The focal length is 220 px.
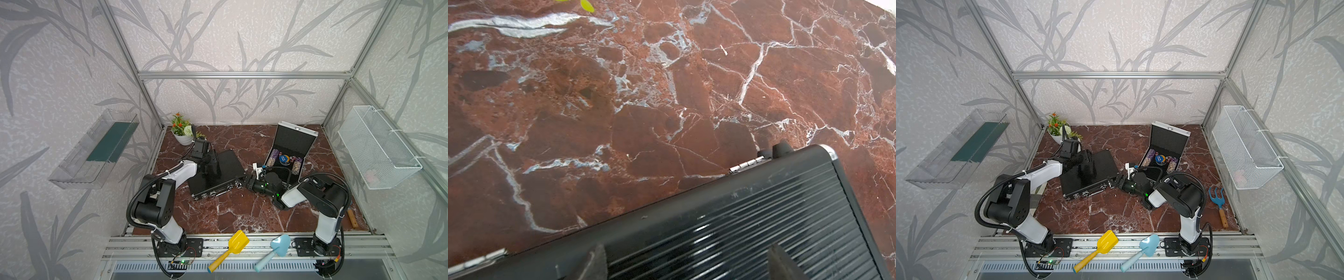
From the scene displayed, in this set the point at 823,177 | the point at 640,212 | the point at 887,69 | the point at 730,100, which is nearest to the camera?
the point at 640,212

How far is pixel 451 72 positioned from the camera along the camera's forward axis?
16.9cm

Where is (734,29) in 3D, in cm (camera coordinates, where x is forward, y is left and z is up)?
(23.1, -7.0, 11.6)

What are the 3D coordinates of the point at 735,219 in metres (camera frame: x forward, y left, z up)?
(0.123, -0.038, -0.043)

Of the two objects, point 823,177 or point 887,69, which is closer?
point 823,177

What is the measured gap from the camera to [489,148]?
164 mm

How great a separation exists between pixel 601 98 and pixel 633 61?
0.043 metres

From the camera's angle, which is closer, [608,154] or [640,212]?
[640,212]

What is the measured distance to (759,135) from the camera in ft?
0.693

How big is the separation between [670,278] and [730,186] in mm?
55

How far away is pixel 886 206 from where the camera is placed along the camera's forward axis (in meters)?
0.229

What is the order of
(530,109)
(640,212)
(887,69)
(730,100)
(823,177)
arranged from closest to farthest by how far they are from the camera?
1. (640,212)
2. (823,177)
3. (530,109)
4. (730,100)
5. (887,69)

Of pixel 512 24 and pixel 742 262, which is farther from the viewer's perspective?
pixel 512 24

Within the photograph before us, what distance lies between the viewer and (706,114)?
8.01 inches

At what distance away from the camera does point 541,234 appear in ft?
0.525

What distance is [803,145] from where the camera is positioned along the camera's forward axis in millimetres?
220

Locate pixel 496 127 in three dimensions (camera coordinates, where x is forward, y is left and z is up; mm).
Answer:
(167, 122, 9)

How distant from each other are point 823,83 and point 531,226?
0.318 meters

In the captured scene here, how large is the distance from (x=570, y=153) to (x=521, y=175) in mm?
32

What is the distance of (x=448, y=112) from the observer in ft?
0.538

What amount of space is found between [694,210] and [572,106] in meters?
0.124

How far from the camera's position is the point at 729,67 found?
220 millimetres

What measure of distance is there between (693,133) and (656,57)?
0.074 m
